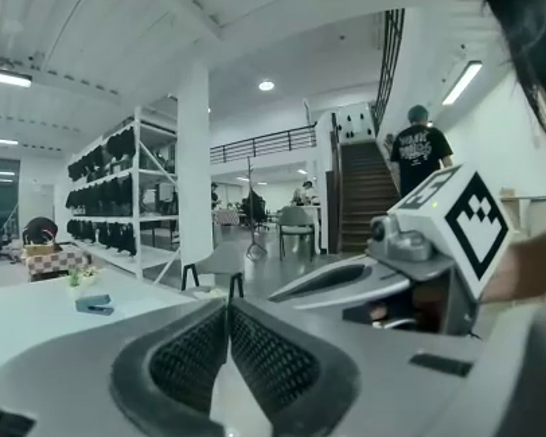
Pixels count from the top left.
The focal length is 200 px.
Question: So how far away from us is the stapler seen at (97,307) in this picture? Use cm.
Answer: 47.1 centimetres

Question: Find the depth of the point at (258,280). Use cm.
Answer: 233.8 centimetres

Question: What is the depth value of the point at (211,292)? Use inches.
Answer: 57.6 inches

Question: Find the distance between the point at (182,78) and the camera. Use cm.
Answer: 167.7 centimetres

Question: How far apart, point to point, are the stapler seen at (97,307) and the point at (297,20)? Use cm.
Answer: 237.3 centimetres

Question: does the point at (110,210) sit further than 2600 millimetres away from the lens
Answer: No

